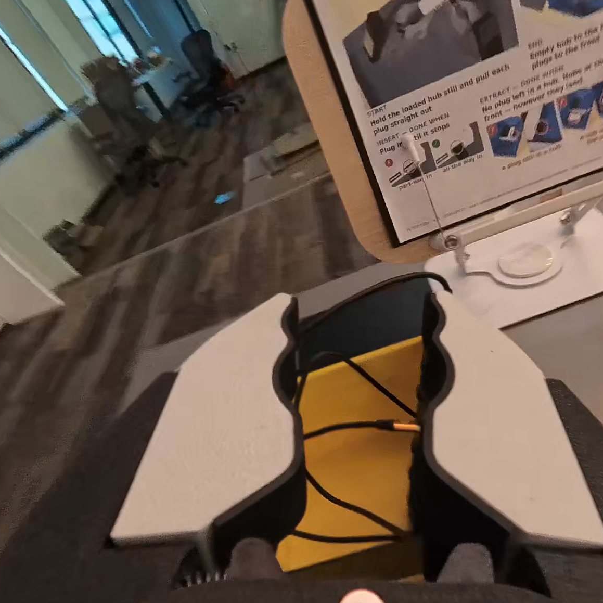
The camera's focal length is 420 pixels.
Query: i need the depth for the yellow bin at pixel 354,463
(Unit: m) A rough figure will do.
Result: Around 0.39 metres.
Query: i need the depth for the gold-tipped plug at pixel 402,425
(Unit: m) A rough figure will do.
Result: Around 0.29 metres.
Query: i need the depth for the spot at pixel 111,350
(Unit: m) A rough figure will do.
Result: Around 2.36 metres.
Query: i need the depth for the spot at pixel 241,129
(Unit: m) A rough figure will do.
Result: Around 4.75 metres.
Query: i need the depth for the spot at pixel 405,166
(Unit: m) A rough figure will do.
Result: Around 0.35 metres.
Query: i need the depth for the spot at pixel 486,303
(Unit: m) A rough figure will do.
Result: Around 0.46 metres.
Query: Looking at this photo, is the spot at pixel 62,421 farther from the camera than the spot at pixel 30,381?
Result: No.
